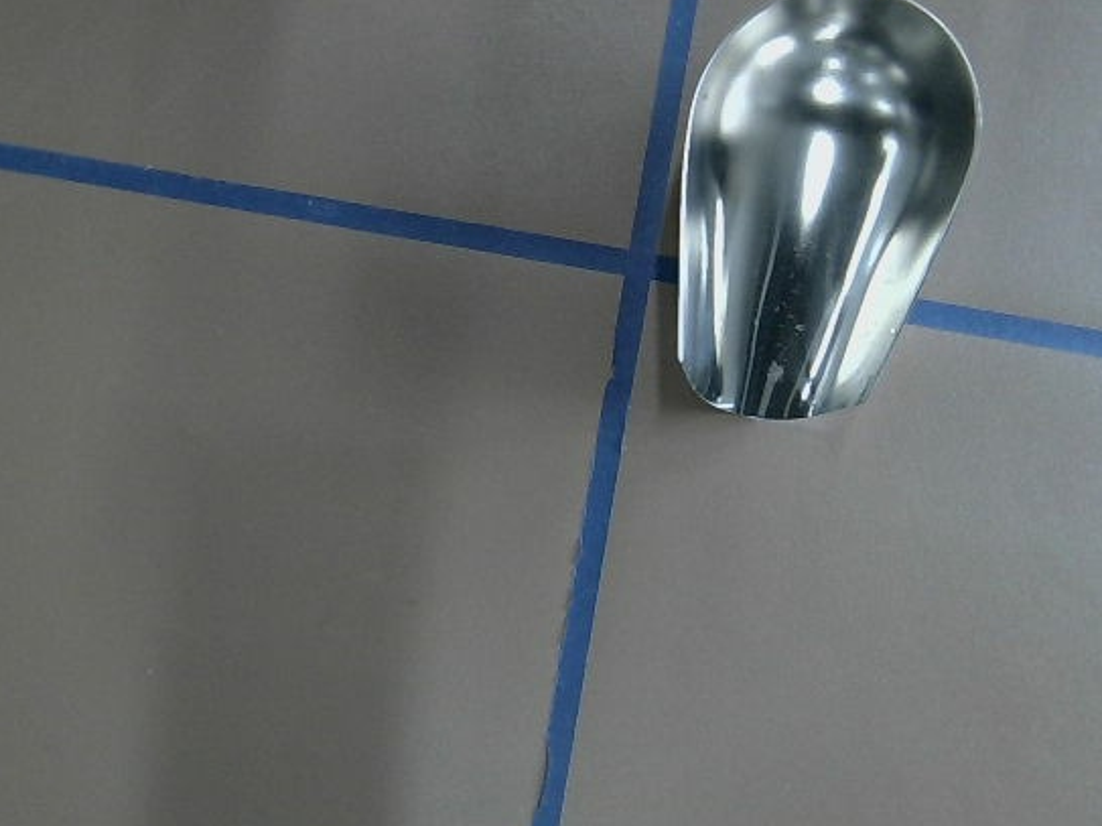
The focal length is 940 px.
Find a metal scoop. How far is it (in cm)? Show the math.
Position in the image: (833, 130)
Opposite edges: (686, 141), (964, 178)
Size in pixels = sqrt((964 - 686)**2 + (178 - 141)**2) = 280 px
Real size ~ 9.6 cm
Distance from the camera = focal length * real size / size in pixels = 940 * 9.6 / 280 = 32.2 cm
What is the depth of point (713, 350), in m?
0.34
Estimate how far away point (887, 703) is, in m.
0.35
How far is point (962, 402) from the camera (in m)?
0.35
